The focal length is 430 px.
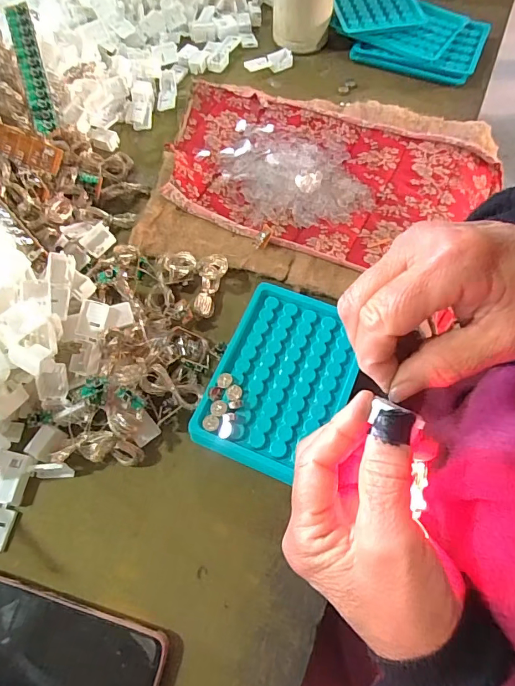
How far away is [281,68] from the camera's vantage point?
492mm

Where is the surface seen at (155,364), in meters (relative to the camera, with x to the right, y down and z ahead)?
(-0.077, 0.016, 0.324)

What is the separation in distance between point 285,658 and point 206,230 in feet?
1.074

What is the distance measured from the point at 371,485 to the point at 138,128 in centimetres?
43.3

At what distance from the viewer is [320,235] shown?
1.262 feet

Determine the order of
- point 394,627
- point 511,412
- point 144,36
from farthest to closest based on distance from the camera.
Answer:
1. point 144,36
2. point 511,412
3. point 394,627

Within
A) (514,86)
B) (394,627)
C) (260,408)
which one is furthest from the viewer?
(514,86)

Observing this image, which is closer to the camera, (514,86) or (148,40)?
(148,40)

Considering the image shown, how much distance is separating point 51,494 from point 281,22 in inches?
20.66

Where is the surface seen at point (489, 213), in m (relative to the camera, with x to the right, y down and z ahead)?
(0.129, -0.072, 0.240)

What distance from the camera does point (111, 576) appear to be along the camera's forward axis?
0.940 feet

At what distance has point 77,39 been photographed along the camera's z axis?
0.464m

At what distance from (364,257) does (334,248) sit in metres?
0.028

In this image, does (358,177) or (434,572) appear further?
(358,177)

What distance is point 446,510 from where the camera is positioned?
273 mm

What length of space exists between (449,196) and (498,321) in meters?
0.243

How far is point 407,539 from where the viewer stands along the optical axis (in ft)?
0.623

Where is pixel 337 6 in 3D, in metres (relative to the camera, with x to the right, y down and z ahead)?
(0.092, -0.386, 0.492)

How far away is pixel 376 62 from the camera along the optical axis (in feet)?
1.591

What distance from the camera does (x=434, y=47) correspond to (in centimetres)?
46.9

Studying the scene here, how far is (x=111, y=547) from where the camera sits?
29.4 centimetres

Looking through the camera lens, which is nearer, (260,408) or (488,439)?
(488,439)

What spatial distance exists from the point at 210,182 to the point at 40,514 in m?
0.318
